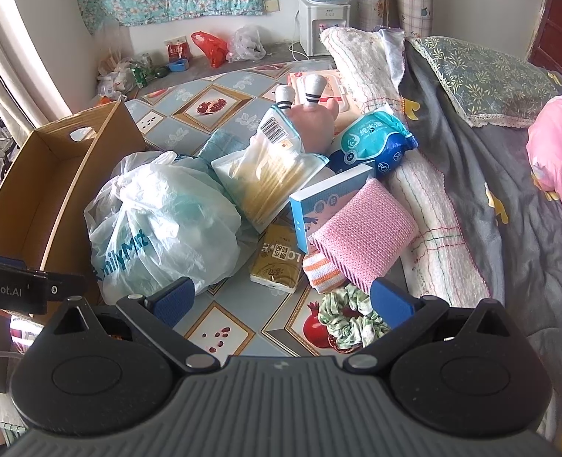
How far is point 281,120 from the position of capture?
1.012 feet

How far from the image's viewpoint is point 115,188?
12.10 inches

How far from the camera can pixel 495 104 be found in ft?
1.259

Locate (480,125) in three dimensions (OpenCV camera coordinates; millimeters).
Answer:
(374, -189, 390)

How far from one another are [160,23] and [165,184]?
1751 millimetres

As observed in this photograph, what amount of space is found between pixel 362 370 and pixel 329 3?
1681 mm

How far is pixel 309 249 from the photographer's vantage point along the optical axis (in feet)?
1.034

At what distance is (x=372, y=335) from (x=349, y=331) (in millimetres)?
27

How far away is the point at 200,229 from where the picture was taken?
0.914 ft

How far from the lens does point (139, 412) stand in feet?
0.126

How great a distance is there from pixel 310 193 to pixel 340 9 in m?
1.490

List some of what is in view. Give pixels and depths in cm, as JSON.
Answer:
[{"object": "folded quilt", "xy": [426, 197], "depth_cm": 30.3}, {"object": "blue box", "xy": [326, 204], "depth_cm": 29.7}, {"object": "pink plush", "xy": [315, 125], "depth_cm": 33.3}, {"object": "tan carton", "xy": [278, 260], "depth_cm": 32.6}, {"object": "green scrunchie", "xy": [346, 319], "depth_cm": 28.8}, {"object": "orange striped cloth", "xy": [320, 273], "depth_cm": 29.8}]

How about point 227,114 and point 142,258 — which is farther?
point 227,114

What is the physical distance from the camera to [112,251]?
28.6cm

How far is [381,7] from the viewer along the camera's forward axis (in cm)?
118.7

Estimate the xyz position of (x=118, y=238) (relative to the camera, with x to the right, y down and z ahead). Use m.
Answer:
(-0.193, 0.013, 0.287)

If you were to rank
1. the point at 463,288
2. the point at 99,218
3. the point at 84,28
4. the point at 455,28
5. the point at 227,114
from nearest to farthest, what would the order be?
1. the point at 463,288
2. the point at 99,218
3. the point at 227,114
4. the point at 84,28
5. the point at 455,28

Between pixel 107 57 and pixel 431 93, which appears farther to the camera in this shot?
pixel 107 57
